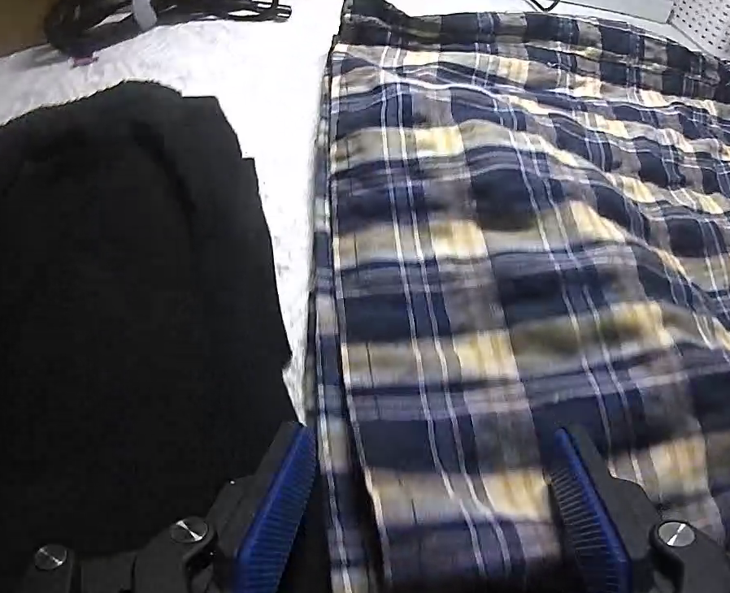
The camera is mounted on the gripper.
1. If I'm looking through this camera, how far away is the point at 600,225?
15.3 cm
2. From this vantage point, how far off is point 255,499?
9.0 cm
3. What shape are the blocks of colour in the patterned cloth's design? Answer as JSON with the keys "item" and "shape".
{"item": "blocks of colour on the patterned cloth", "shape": "rectangular"}
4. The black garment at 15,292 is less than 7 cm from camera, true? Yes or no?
no
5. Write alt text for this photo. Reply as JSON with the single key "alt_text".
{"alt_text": "A gripper's two blue-padded fingers over a plaid cloth in navy, cream and grey, with a black cloth beside it on a white surface."}
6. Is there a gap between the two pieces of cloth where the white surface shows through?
Yes, there is.
